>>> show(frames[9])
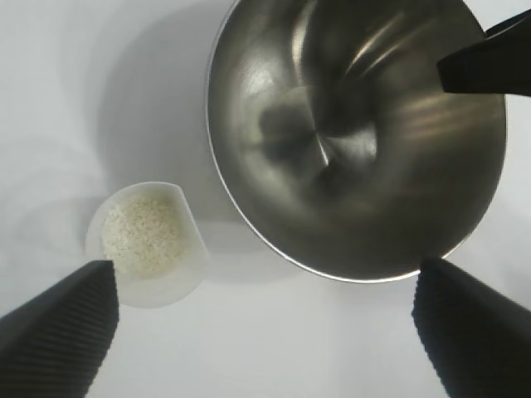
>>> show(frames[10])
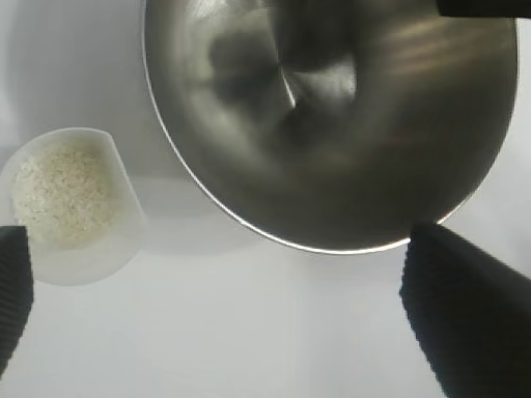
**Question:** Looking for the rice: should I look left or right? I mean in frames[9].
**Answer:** Left.

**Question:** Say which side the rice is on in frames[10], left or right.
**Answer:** Left.

